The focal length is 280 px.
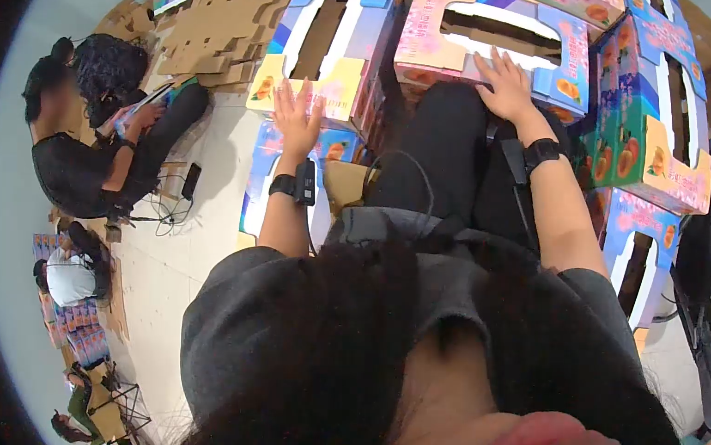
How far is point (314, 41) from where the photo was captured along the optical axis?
58.1cm

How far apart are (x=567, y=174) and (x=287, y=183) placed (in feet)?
1.393

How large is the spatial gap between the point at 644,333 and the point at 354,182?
2.394 feet

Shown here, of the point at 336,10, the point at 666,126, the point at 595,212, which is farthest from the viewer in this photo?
the point at 336,10

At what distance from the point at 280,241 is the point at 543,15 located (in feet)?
2.198

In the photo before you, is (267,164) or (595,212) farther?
(267,164)

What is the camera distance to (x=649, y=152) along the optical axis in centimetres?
26.3

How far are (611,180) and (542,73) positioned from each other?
0.256 m

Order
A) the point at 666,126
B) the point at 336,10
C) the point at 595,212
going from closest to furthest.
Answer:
the point at 666,126
the point at 595,212
the point at 336,10

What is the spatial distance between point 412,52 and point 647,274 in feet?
2.239

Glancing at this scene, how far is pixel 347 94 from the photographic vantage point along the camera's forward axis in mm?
489

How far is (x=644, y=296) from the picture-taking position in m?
0.348

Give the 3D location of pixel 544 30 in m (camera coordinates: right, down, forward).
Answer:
(0.364, -0.395, 0.379)

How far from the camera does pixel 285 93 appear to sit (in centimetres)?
51.0

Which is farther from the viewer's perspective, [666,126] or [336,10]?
[336,10]

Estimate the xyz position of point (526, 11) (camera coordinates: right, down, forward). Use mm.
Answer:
(332, -445, 385)

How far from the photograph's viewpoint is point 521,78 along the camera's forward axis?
0.397 metres

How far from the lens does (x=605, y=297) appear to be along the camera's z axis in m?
0.195

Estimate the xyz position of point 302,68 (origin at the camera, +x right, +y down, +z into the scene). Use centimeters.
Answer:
(-13.9, -35.7, 59.5)

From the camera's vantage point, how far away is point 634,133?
0.297 meters

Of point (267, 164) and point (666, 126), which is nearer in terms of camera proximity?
point (666, 126)

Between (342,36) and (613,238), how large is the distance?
0.676 m

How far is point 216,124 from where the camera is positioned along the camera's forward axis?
1.114 m
